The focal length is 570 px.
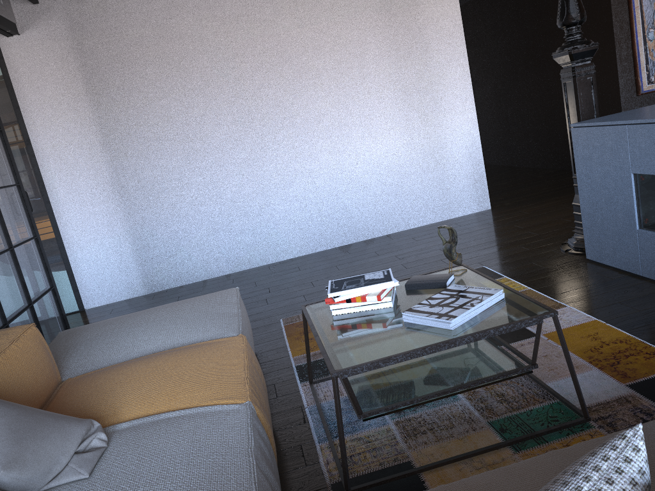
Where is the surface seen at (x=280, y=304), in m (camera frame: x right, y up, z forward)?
(-0.33, -0.39, 3.98)

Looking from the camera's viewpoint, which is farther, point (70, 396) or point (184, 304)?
point (184, 304)

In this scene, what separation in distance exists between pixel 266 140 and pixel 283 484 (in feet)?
12.1

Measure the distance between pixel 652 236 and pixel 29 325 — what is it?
2.92m

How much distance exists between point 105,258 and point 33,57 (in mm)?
1767

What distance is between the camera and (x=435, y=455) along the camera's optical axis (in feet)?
6.20

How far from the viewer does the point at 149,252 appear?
5.12 metres

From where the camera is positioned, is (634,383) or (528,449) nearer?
(528,449)

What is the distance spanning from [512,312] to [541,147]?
5.98 metres

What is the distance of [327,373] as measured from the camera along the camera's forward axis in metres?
2.69

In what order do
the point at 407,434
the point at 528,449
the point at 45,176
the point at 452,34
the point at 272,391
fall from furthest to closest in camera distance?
1. the point at 452,34
2. the point at 45,176
3. the point at 272,391
4. the point at 407,434
5. the point at 528,449

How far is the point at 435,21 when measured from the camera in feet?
17.0

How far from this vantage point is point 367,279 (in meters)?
2.30

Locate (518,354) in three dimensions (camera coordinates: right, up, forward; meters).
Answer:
(0.68, -0.37, 2.01)

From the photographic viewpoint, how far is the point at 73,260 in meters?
5.03

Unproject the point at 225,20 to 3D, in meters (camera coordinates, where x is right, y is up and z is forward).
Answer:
(-0.88, 1.97, 4.88)

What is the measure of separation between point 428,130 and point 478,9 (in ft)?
12.1

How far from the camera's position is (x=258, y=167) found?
16.9ft

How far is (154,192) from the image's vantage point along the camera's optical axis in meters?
5.04

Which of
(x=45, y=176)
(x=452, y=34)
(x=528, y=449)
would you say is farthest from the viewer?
(x=452, y=34)

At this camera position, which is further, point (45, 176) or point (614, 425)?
point (45, 176)

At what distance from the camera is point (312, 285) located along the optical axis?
4283mm

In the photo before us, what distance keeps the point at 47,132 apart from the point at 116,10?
1.18 m
